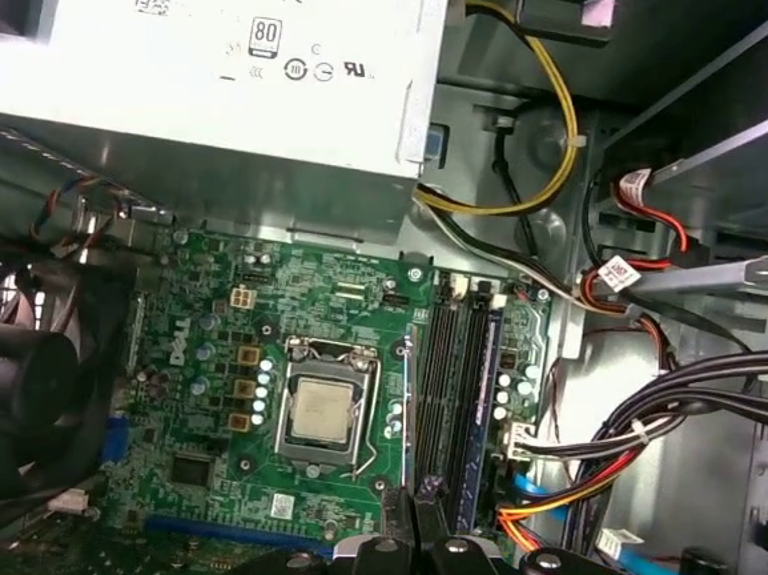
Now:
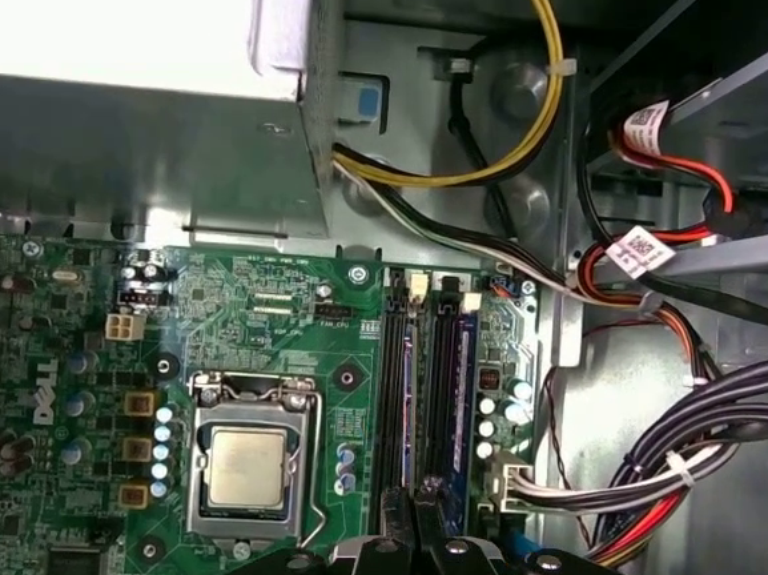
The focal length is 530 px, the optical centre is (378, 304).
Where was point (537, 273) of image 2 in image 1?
[550, 284]
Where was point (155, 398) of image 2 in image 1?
[259, 352]
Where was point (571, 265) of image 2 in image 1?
[578, 280]
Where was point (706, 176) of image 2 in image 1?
[671, 224]
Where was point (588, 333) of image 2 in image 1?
[588, 334]
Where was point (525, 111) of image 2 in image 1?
[552, 159]
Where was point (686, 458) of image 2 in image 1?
[645, 424]
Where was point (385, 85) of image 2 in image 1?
[446, 132]
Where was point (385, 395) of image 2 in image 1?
[428, 367]
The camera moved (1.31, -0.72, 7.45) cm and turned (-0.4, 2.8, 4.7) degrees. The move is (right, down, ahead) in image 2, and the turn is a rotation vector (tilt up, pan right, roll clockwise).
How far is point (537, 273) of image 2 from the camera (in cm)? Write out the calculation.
Same point in image 1: (550, 284)
Lens distortion: small
Corrected for the turn = (550, 284) rotated by (0.4, -2.8, -4.7) degrees = (520, 268)
Parallax in x = 520 − 537 = -17 px
Pixels from centre = 520 − 378 = 142 px
Depth = (focal length × move right − pixels from centre × move ahead) / parallax = (530 × 1.31 − 142 × 7.45) / (-17) = (694.3 − 1057.9) / (-17) = -363.6 / (-17) = 21.4 cm
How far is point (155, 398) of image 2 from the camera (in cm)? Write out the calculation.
Same point in image 1: (259, 352)
Lens distortion: small
Corrected for the turn = (259, 352) rotated by (0.4, -2.8, -4.7) degrees = (236, 360)
Parallax in x = 236 − 155 = 81 px
Pixels from centre = 236 − 378 = -142 px
Depth = (focal length × move right − pixels from centre × move ahead) / parallax = (530 × 1.31 − (-142) × 7.45) / 81 = (694.3 − (-1057.9)) / 81 = 1752.2 / 81 = 21.6 cm
